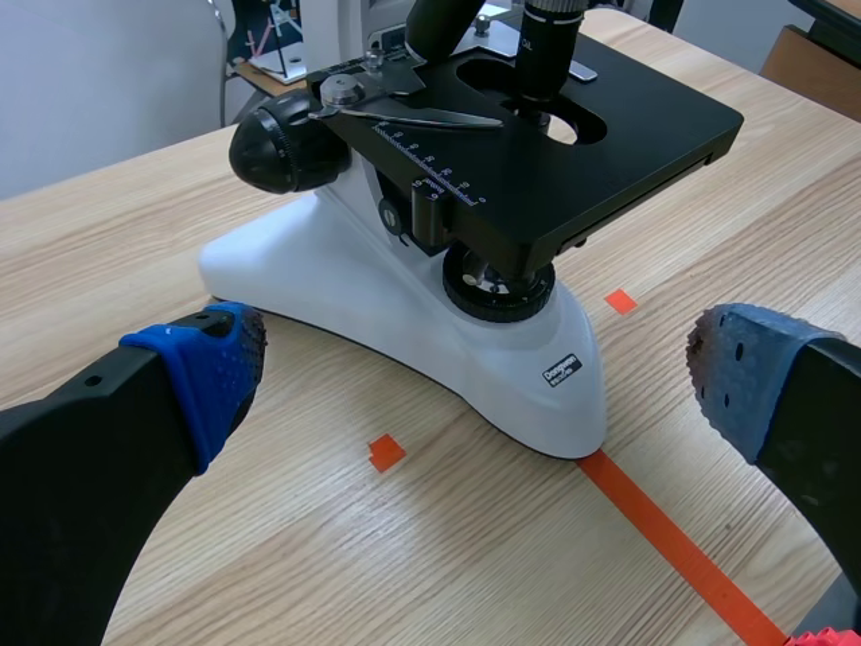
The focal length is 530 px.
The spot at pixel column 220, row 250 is 4.7 cm above the table.
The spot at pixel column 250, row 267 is 4.6 cm above the table.
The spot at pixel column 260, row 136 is 14.0 cm above the table.
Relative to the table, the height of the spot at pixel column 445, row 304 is 7.1 cm.
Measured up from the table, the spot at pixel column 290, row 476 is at 0.0 cm.
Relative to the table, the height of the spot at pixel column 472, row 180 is 18.4 cm.
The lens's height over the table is 30.0 cm.
